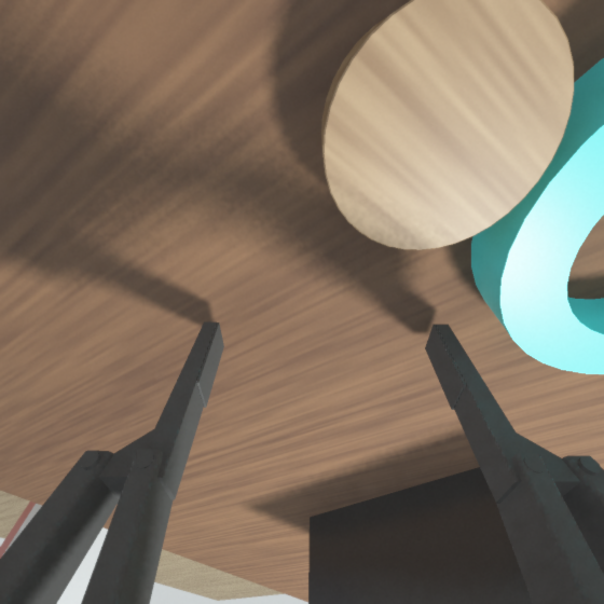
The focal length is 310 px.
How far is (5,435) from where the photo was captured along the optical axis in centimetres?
21.7

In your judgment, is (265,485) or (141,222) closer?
(141,222)

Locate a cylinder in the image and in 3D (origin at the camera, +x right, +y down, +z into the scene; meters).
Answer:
[445,118], at (0.034, -0.043, 0.072)

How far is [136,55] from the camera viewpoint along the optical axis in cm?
8.6

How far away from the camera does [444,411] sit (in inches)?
7.17

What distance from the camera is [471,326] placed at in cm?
14.2

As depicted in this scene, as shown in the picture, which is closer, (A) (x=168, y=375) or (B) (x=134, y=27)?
(B) (x=134, y=27)

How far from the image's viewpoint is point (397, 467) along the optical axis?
0.226 meters

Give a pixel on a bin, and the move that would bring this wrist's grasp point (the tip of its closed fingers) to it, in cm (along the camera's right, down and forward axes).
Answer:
(416, 548), offset (7.1, 15.9, 8.0)

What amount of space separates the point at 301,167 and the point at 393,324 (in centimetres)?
8.0

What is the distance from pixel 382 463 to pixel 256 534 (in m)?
0.197

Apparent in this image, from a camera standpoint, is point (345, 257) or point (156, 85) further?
point (345, 257)

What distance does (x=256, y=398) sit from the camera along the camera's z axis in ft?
0.593

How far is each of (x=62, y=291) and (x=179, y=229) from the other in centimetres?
6.8

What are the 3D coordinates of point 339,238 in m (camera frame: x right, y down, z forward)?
(0.014, -0.024, 0.117)

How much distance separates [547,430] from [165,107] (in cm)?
25.8

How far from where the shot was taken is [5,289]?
0.452 ft

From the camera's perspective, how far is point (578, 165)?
77 mm

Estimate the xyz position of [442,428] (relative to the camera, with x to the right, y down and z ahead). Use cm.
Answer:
(8.9, 8.0, 19.3)
